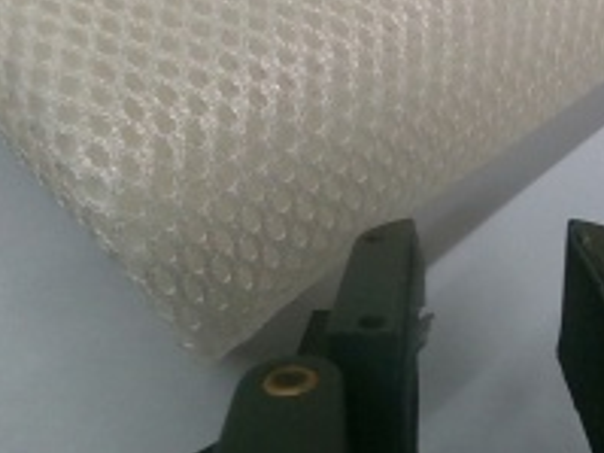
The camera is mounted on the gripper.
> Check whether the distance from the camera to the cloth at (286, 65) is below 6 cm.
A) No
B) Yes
A
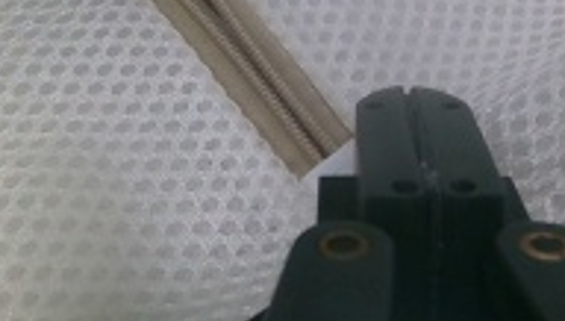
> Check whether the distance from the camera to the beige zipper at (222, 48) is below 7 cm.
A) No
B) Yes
A
